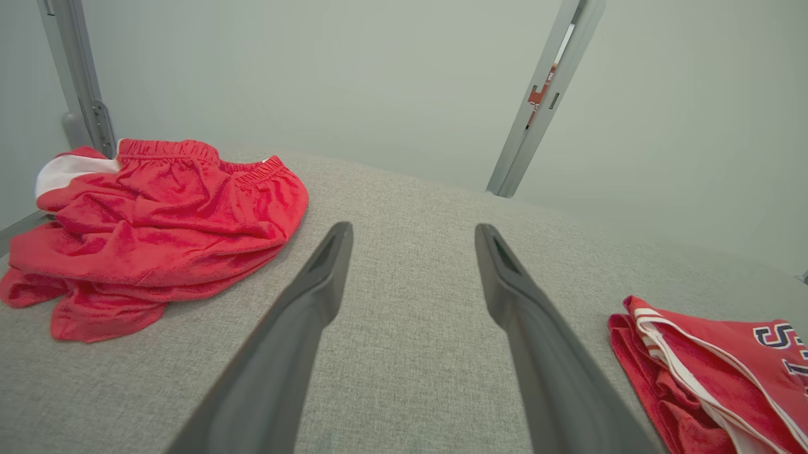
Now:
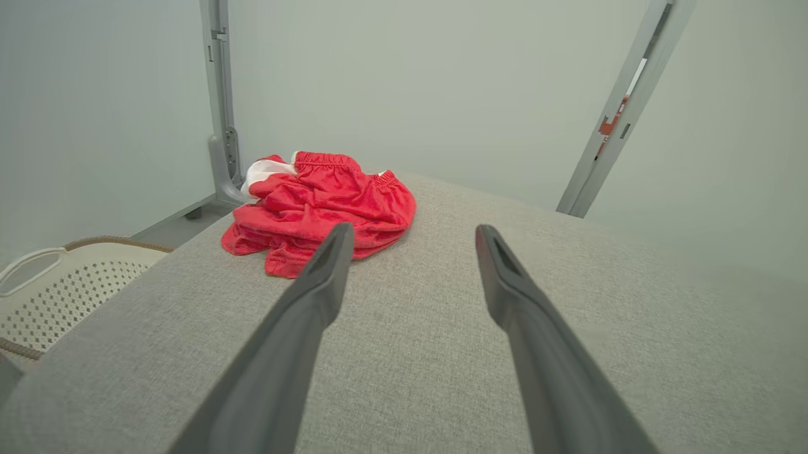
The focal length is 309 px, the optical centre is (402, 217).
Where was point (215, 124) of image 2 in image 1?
[69, 98]
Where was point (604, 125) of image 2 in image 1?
[533, 94]
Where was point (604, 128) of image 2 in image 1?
[533, 98]
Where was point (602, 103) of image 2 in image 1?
[531, 71]
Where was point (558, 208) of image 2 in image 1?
[488, 186]
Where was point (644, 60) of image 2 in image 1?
[572, 26]
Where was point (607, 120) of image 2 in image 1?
[536, 88]
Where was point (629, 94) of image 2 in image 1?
[557, 63]
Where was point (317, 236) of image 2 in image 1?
[122, 278]
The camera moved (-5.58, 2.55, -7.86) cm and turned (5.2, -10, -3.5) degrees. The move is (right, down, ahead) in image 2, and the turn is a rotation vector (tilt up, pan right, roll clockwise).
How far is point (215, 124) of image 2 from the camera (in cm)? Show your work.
Match in image 1: (69, 98)
Lens distortion: too large to triangulate
Depth ≈ 80.4 cm
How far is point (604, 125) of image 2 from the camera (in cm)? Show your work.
Match in image 1: (533, 94)
Lens distortion: small
Without the rotation = (533, 94) rotated by (-5.2, 10, 3.5) degrees = (604, 126)
Parallax in y = 126 − 125 = 1 px, too small to triangulate
Depth ≈ 68.9 cm
